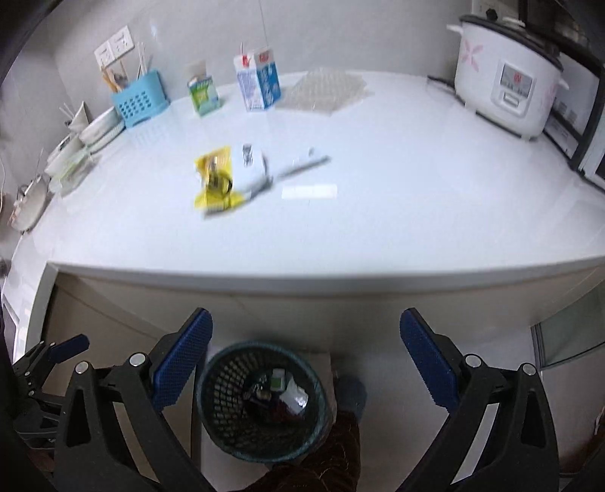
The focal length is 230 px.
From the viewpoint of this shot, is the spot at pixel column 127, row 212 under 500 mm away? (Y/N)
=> Y
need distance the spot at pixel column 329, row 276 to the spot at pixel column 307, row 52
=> 557 mm
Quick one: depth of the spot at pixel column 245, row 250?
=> 193 mm
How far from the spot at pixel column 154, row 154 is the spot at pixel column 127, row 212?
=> 142 mm
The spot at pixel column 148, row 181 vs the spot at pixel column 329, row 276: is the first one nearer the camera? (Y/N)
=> N
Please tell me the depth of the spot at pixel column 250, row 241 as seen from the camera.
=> 198 mm
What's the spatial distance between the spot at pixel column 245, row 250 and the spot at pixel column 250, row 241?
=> 10 mm
